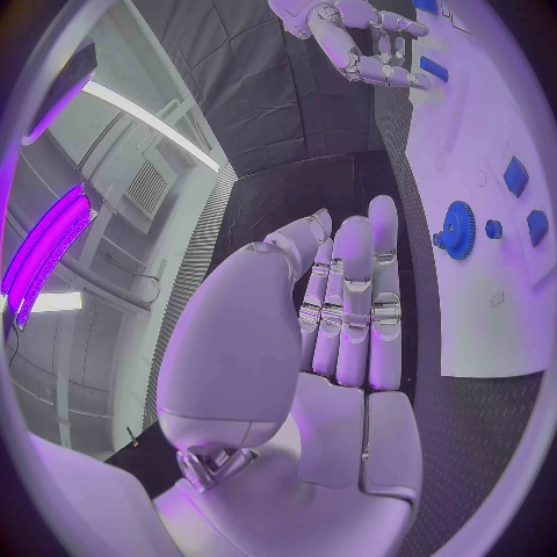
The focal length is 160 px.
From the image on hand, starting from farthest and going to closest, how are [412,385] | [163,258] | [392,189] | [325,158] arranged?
[163,258], [325,158], [392,189], [412,385]

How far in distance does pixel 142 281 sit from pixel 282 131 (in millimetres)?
1881

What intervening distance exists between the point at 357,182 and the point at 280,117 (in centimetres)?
64.8

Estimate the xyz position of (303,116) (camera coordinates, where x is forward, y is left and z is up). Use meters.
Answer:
(0.851, -0.157, 0.900)

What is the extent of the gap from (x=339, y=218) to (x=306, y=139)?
58.8cm

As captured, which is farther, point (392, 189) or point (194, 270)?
point (194, 270)

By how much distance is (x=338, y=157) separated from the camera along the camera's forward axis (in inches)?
39.38

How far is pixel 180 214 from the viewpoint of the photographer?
150.9cm

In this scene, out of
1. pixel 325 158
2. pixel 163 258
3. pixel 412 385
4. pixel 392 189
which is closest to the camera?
pixel 412 385

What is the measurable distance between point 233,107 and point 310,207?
32.57 inches

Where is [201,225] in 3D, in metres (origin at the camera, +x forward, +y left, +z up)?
(1.260, 0.700, 0.390)

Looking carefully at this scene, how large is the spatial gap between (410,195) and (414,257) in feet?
0.375

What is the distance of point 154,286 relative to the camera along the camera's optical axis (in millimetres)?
1293

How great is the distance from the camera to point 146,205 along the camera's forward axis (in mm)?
1247

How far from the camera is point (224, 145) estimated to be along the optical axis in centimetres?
108.2

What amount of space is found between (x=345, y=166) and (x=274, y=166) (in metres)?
0.577

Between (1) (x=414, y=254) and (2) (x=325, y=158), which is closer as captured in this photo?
(1) (x=414, y=254)

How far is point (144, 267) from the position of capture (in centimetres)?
144.7

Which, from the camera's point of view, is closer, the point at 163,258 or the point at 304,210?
the point at 304,210

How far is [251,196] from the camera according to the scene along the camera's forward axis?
3.750 ft

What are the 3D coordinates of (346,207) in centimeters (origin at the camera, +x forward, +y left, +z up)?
(84.7, -38.9, 34.9)

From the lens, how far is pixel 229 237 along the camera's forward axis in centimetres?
107.4

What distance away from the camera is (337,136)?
907 millimetres
